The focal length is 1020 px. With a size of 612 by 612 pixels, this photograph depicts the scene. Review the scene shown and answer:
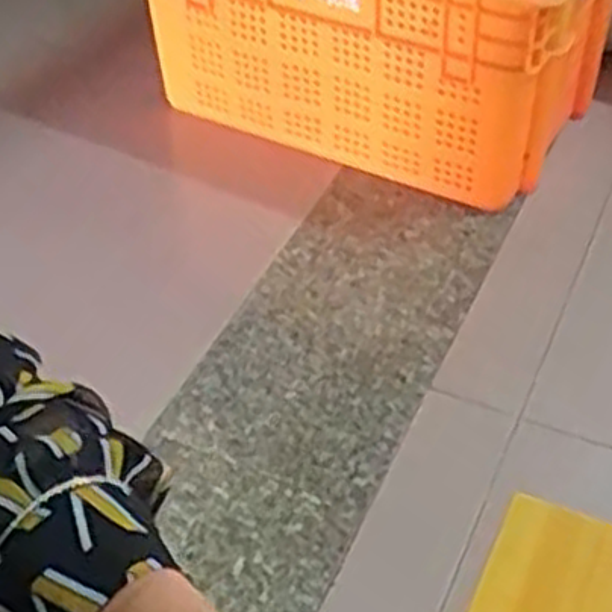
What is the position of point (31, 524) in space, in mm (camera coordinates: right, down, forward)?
(-85, 67, 319)

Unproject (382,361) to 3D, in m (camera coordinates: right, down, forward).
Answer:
(0.086, 0.062, 1.139)

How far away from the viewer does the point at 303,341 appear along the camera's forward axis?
1169mm

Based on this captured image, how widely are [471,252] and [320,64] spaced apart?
309 mm

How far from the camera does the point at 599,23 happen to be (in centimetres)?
131.7

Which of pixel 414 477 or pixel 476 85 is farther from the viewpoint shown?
pixel 476 85

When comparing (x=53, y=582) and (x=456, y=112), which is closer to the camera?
(x=53, y=582)

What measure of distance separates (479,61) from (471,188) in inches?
7.57

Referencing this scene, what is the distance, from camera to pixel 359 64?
126.3cm

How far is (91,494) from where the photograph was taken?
32.6cm

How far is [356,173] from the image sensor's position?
138.8 cm

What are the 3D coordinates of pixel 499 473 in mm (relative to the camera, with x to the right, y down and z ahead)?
(196, 170, 1029)

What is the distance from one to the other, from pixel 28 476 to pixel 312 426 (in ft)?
2.505

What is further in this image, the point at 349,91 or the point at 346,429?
the point at 349,91

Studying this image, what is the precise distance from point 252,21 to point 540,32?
393 mm

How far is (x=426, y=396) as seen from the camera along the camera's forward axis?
111.7cm

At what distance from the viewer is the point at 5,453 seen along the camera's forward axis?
1.079 feet

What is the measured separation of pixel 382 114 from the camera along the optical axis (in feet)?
4.260

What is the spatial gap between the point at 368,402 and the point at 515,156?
0.371 m

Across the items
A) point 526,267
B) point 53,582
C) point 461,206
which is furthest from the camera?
point 526,267

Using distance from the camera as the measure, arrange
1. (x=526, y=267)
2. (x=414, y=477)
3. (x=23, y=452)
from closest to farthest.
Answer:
(x=23, y=452) < (x=414, y=477) < (x=526, y=267)

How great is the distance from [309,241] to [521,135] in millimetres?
294

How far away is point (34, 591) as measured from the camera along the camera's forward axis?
30.2 centimetres
